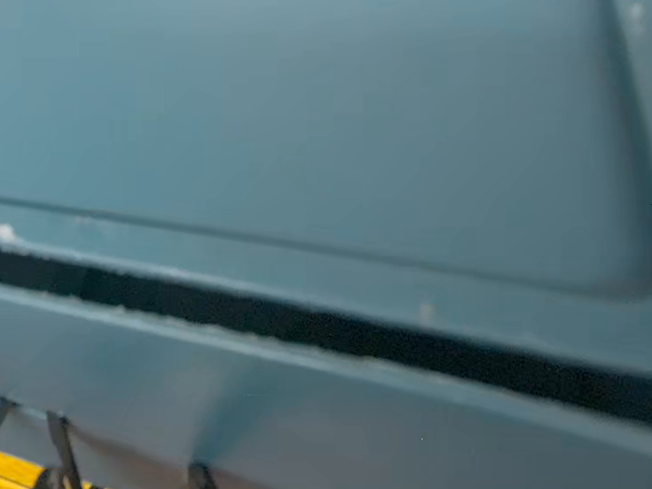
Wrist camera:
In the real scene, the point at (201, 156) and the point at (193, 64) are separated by 2.1 centimetres, point to point.
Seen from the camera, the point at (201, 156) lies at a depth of 8.7 centimetres.
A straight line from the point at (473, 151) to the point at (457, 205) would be 0.9 centimetres long.
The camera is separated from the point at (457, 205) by 8.1 centimetres.
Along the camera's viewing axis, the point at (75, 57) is 10.1 centimetres out.
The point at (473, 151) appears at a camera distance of 8.6 centimetres.
